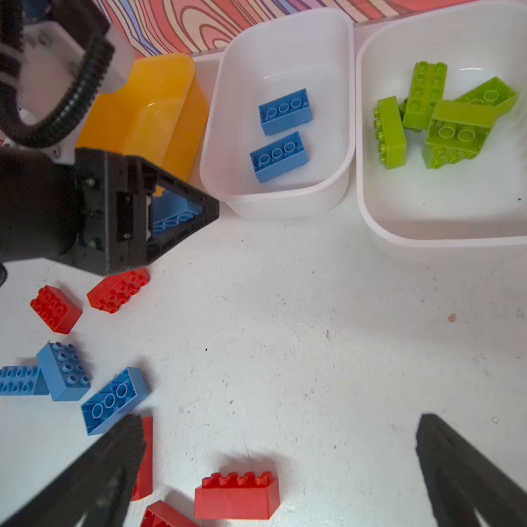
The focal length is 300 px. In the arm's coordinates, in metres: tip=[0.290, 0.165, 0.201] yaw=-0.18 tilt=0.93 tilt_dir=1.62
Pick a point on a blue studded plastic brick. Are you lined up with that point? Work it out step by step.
Blue studded plastic brick: pixel (124, 392)
Where the gripper would land if lowered vertically: (337, 412)
Gap right in the picture: about -0.220 m
Gap up in the picture: about 0.019 m
Picture right, in the arm's axes = (cos(yaw), sin(yaw)) = (cos(-0.18), sin(-0.18)) = (0.984, -0.179)
Picture up, in the arm's axes = (-sin(yaw), cos(yaw)) = (0.179, 0.984)
Move = gap right * picture right + gap up * picture up = -0.220 * (0.984, -0.179) + 0.019 * (0.179, 0.984) = (-0.213, 0.058) m
New position = tip + move = (0.290, 0.165) + (-0.213, 0.058) = (0.077, 0.223) m
Distance to move = sqrt((-0.213)^2 + 0.058^2) = 0.221 m
Lined up (within 0.02 m)? 0.221 >= 0.02, so no
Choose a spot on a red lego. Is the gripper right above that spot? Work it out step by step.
Red lego: pixel (229, 496)
Where the gripper would land if lowered vertically: (337, 412)
Gap right in the picture: about -0.086 m
Gap up in the picture: about -0.055 m
Picture right, in the arm's axes = (cos(yaw), sin(yaw)) = (cos(-0.18), sin(-0.18)) = (0.984, -0.179)
Picture up, in the arm's axes = (-sin(yaw), cos(yaw)) = (0.179, 0.984)
Move = gap right * picture right + gap up * picture up = -0.086 * (0.984, -0.179) + (-0.055) * (0.179, 0.984) = (-0.094, -0.039) m
New position = tip + move = (0.290, 0.165) + (-0.094, -0.039) = (0.196, 0.126) m
Distance to move = sqrt((-0.094)^2 + (-0.039)^2) = 0.102 m
Lined up (within 0.02 m)? 0.102 >= 0.02, so no
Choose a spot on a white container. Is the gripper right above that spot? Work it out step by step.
White container: pixel (291, 53)
Where the gripper would land if lowered vertically: (337, 412)
Gap right in the picture: about -0.017 m
Gap up in the picture: about 0.408 m
Picture right, in the arm's axes = (cos(yaw), sin(yaw)) = (cos(-0.18), sin(-0.18)) = (0.984, -0.179)
Picture up, in the arm's axes = (-sin(yaw), cos(yaw)) = (0.179, 0.984)
Move = gap right * picture right + gap up * picture up = -0.017 * (0.984, -0.179) + 0.408 * (0.179, 0.984) = (0.056, 0.405) m
New position = tip + move = (0.290, 0.165) + (0.056, 0.405) = (0.346, 0.570) m
Distance to move = sqrt(0.056^2 + 0.405^2) = 0.409 m
Lined up (within 0.02 m)? 0.409 >= 0.02, so no
